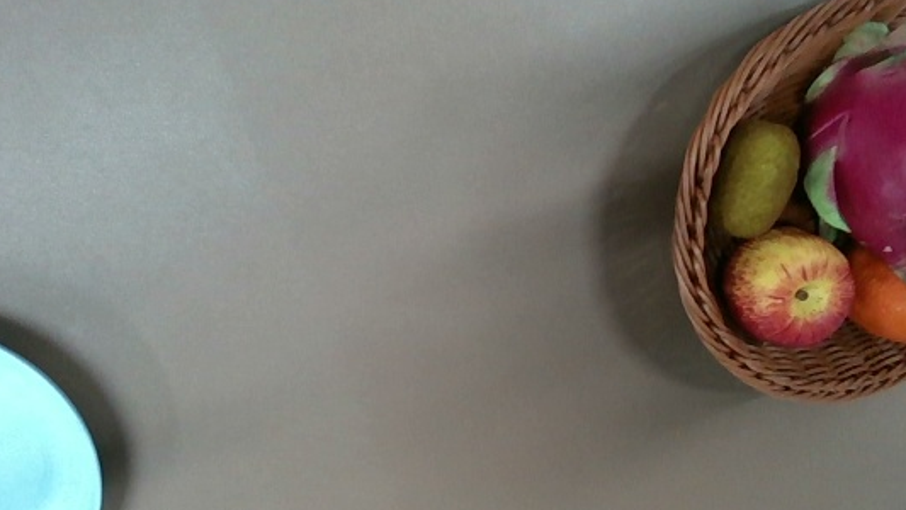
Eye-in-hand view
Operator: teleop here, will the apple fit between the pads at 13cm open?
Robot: Yes
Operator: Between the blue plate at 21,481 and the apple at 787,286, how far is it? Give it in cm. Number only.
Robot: 48.0
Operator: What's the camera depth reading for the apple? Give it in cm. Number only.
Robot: 37.5
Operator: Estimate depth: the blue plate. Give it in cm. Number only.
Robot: 40.8
